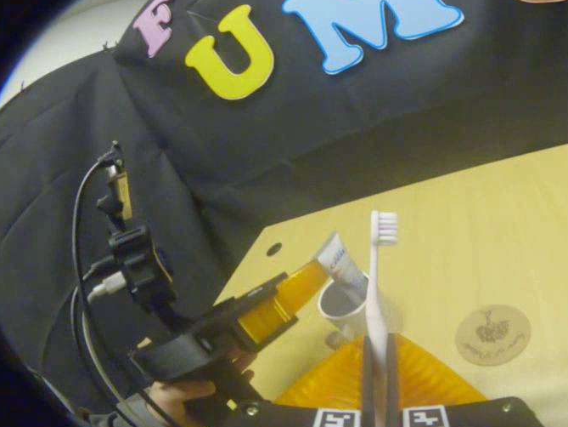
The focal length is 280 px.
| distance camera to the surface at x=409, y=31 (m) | 0.41 |
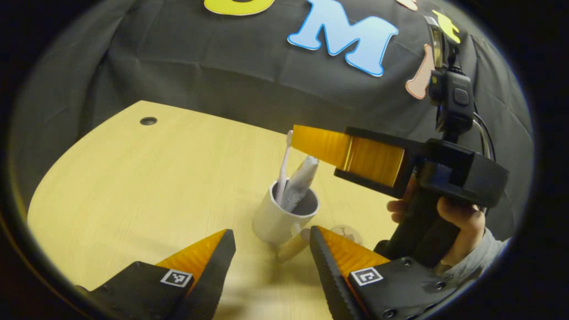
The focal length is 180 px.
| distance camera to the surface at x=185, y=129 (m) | 0.47 |
